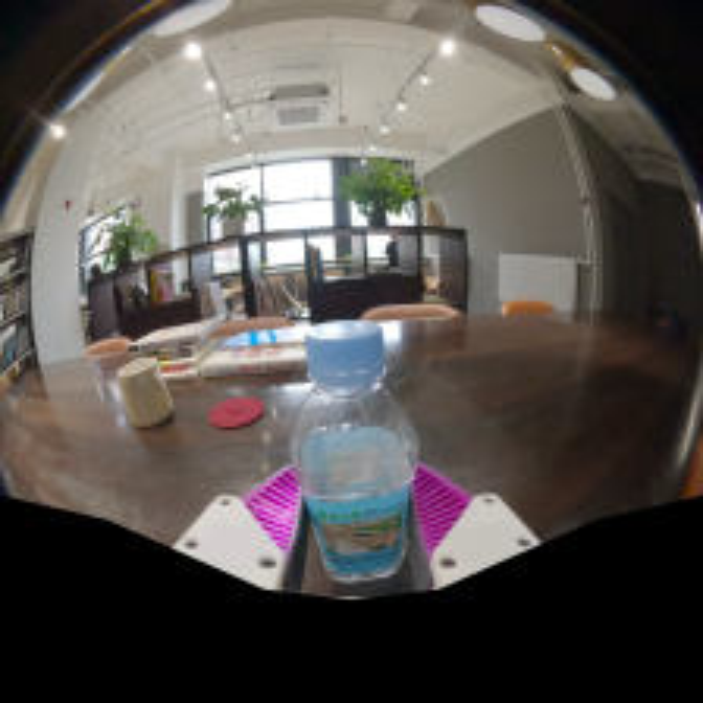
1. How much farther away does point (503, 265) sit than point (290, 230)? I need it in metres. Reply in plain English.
2.0 m farther.
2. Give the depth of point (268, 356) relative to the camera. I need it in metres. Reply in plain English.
The camera is 0.5 m from point (268, 356).
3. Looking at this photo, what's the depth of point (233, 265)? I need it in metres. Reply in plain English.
It's about 5.3 m away.
